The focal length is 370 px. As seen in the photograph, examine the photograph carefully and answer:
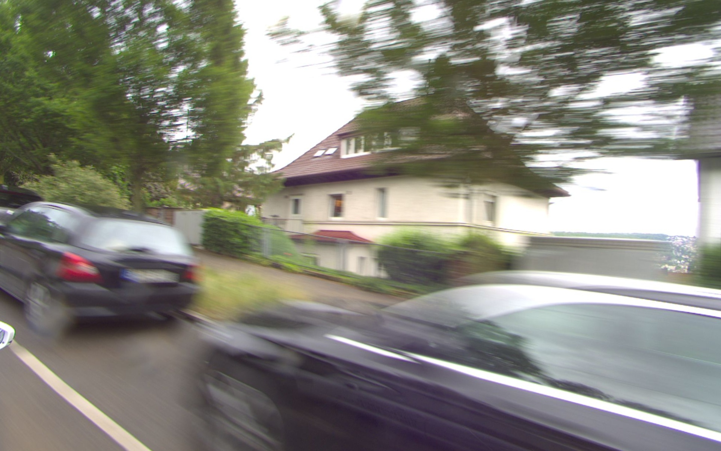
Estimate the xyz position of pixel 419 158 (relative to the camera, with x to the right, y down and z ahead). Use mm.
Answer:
(820, -1057, 5297)

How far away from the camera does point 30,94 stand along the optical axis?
38.3ft

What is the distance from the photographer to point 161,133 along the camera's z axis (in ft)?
24.6

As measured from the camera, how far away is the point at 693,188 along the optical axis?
10.1 metres

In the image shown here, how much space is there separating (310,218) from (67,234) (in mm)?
14811

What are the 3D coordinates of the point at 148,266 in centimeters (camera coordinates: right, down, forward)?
(-252, 35, 436)

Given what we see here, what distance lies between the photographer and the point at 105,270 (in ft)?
13.1

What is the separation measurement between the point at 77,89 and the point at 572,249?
9.49 m

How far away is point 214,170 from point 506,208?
11.6 m

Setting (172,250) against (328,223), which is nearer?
(172,250)

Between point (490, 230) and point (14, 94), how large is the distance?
1482 cm

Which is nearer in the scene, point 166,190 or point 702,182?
point 702,182

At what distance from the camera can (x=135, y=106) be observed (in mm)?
7301

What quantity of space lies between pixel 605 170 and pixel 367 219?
12509 mm

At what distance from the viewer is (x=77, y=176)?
36.7 feet

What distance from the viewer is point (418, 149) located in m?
5.10

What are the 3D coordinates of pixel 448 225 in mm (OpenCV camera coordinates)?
(3106, -361, 13247)

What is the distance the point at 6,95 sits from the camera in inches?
448

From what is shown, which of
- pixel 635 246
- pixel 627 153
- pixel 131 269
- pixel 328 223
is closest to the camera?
pixel 627 153

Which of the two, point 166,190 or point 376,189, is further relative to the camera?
point 166,190

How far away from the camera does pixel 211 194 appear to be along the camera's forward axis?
18504 millimetres

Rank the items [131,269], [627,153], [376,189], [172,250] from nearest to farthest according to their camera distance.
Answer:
[627,153], [131,269], [172,250], [376,189]

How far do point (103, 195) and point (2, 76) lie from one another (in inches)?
257
